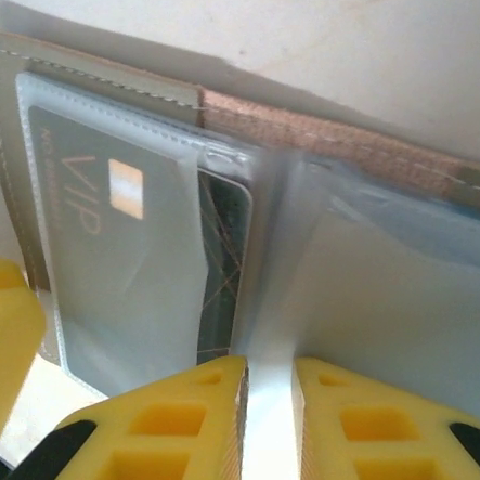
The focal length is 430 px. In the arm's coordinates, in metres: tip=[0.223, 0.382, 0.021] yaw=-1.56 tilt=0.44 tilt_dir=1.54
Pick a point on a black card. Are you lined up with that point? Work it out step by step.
Black card: pixel (109, 246)
Where the gripper would land: (277, 365)
Gap right in the image: about -0.041 m
Gap up in the image: about 0.023 m
Image right, in the arm's axes = (cos(yaw), sin(yaw)) = (cos(-1.56), sin(-1.56)) = (0.011, -1.000)
Image up, in the arm's axes = (-sin(yaw), cos(yaw)) = (1.000, 0.011)
Move = gap right * image right + gap up * image up = -0.041 * (0.011, -1.000) + 0.023 * (1.000, 0.011) = (0.023, 0.041) m
New position = tip + move = (0.223, 0.382) + (0.023, 0.041) = (0.246, 0.423) m
Distance to move = sqrt(0.023^2 + 0.041^2) = 0.047 m
Lined up (within 0.02 m)? 0.047 >= 0.02, so no
